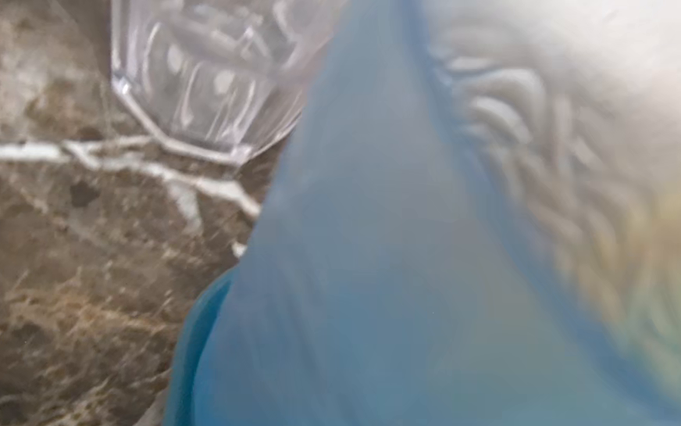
### Tell me how far into the scene the spot at (x=175, y=308) sits, measured from the camera. Give it in inches. Leave out the unit.
6.7

### what is distance of the spot at (x=30, y=270) to the camera
Give it in inches. Leave out the unit.
6.2

### I want the one farther from the camera, the spot at (x=8, y=413) or the spot at (x=83, y=106).
spot at (x=83, y=106)

### What's the distance to the spot at (x=207, y=234) from the camera position in inches? Leave out the unit.
7.3

### please estimate depth for the spot at (x=178, y=108)
Give it in inches. Leave out the unit.
7.1

### Give me the depth of the spot at (x=126, y=79). Give it in inches. Leave out the unit.
7.4

### How far is the spot at (x=30, y=270) away from the spot at (x=178, y=108) in inches? Leave out the unit.
2.5

### In three-dimensional space, how far apart are the spot at (x=175, y=308) and the spot at (x=8, y=413) in inches? Leave out the unit.
1.9

